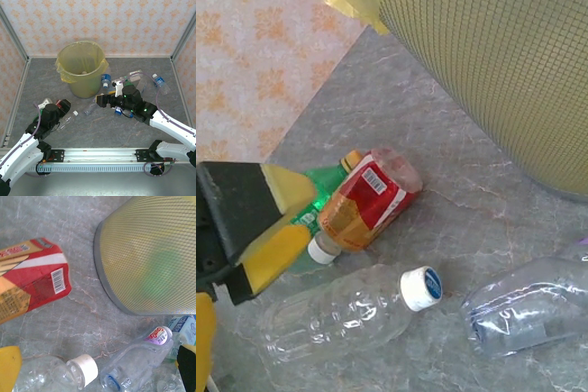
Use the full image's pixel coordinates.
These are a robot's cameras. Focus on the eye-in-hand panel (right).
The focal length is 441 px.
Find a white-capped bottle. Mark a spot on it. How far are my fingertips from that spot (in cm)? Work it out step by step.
Where the fingertips would meet: at (438, 316), depth ≈ 9.3 cm
White-capped bottle: at (353, 308), depth ≈ 40.4 cm
Ahead = object depth - fingertip depth = 40.4 - 9.3 = 31.1 cm
Right of the fingertips ≈ -7.7 cm
Down from the fingertips ≈ 11.0 cm
Distance = √(ahead² + right² + down²) = √(31.1² + (-7.7)² + 11.0²) = 33.9 cm
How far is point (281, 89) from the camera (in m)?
0.710
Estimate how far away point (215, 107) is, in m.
0.648
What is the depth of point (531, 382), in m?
0.299
